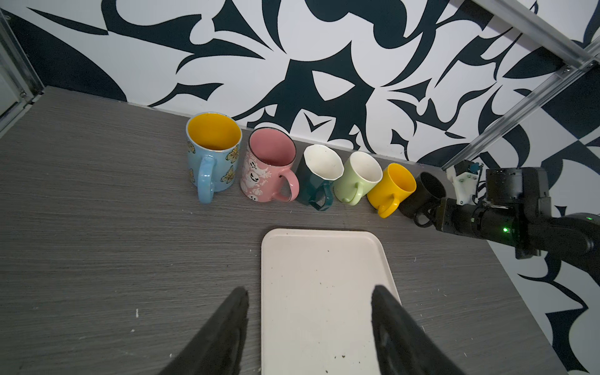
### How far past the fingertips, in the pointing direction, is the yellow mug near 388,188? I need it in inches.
Estimated 14.2 in.

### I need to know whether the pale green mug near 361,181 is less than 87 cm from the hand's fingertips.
yes

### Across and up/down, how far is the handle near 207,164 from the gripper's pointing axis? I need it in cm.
It's 14.8 cm left and 3.5 cm down.

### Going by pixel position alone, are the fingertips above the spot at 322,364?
Yes.

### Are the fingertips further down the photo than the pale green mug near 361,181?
Yes.

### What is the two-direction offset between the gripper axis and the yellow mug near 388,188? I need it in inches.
It's 7.5 in right and 5.8 in down.

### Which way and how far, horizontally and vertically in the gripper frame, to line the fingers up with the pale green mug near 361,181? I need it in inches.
Shift 4.6 in right and 4.4 in down.

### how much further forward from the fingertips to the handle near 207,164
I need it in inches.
Roughly 9.1 in.

